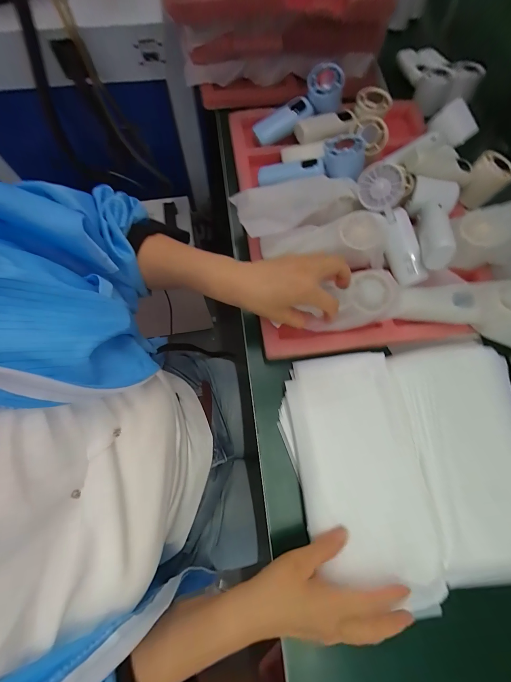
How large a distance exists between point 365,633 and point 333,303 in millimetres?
324

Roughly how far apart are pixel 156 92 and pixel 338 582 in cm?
98.9

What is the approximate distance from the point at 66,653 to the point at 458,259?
54.4 cm

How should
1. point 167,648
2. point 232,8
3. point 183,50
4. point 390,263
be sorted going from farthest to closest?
point 183,50 > point 232,8 > point 390,263 > point 167,648

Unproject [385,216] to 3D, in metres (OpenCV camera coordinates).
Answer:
(0.170, -0.162, 0.369)

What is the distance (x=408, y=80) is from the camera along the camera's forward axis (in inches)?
23.69

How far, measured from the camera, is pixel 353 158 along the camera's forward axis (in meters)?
0.396

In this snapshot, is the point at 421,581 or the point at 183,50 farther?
the point at 183,50

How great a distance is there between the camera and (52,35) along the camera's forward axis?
1.802 feet

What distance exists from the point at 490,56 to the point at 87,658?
1.478 meters

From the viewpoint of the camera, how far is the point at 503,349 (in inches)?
14.59

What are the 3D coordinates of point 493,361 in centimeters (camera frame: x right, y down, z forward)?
(30.5, 2.7, 36.3)

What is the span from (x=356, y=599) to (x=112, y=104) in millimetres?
1017

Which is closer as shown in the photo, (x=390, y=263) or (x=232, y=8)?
(x=390, y=263)

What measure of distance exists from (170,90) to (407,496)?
0.979m

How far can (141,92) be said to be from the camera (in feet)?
2.226

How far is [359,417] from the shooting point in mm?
355

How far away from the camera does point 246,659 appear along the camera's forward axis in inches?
31.84

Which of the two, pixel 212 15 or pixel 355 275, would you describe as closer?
pixel 355 275

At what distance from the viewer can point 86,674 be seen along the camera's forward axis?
0.178 m

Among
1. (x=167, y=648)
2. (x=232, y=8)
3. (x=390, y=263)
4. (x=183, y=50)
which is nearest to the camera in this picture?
(x=167, y=648)

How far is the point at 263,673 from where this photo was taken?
778mm

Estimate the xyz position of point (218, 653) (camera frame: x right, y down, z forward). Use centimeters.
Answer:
(-3.5, 29.6, 26.8)
